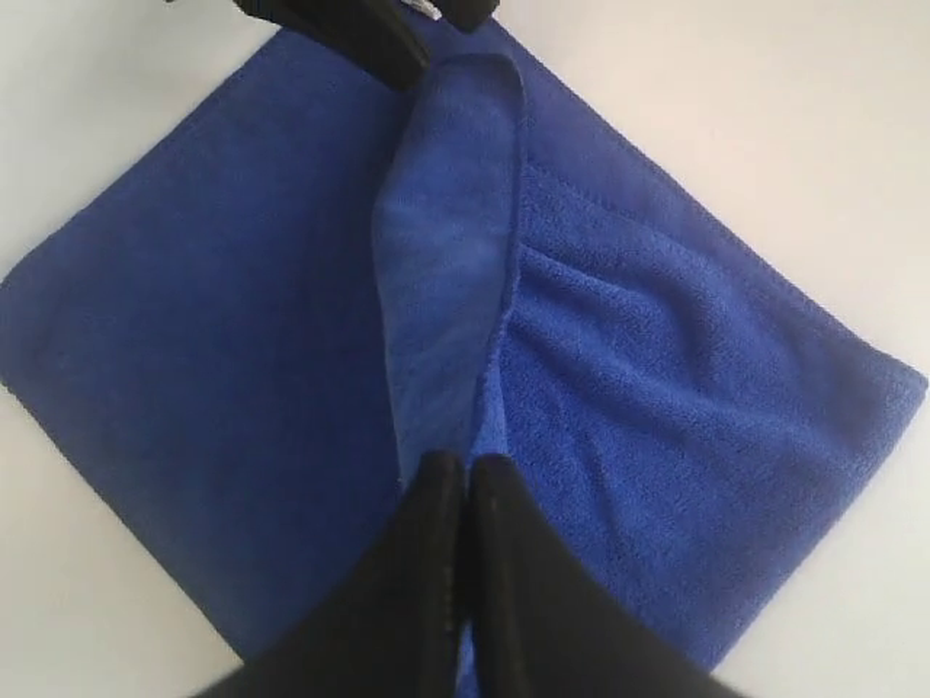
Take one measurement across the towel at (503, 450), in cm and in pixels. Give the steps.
Physical size ~ 34.3 cm
Edge pixels: (148, 154), (734, 642)
Size in the image = sqrt((734 - 148)**2 + (642 - 154)**2) = 763 px
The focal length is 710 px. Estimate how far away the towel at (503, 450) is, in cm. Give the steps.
Distance from the camera = focal length * physical size / size in the image = 710 * 34.3 / 763 = 31.9 cm
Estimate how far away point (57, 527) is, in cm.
32.1
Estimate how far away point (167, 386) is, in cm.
32.9
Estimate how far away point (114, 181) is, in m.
0.352
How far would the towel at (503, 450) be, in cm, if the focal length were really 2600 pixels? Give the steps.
Distance from the camera = focal length * physical size / size in the image = 2600 * 34.3 / 763 = 116.9 cm
